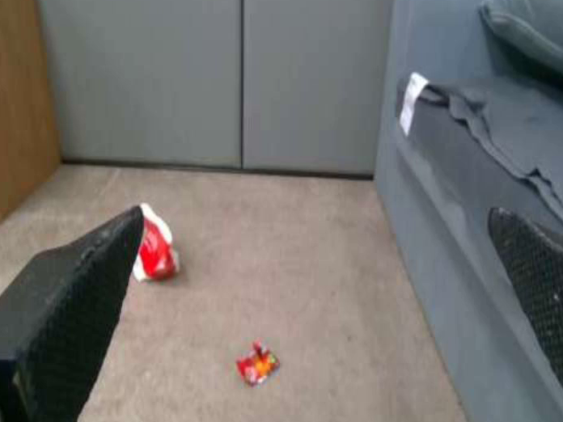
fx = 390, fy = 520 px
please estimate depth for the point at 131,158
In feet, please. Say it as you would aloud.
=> four feet
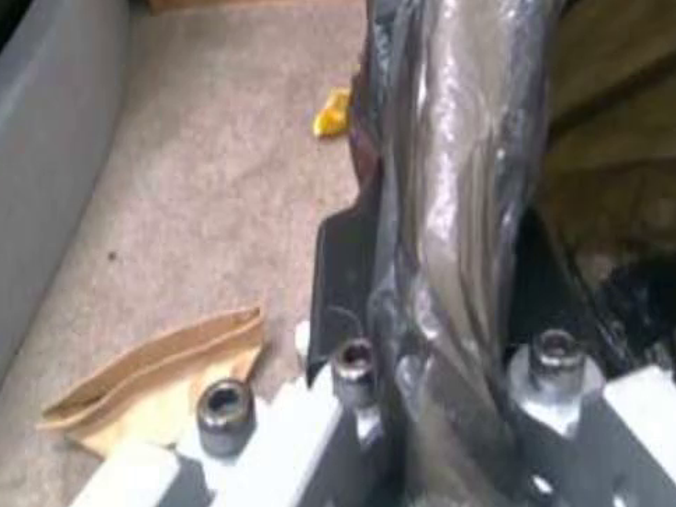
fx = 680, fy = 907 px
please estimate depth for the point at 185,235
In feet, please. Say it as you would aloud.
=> three feet
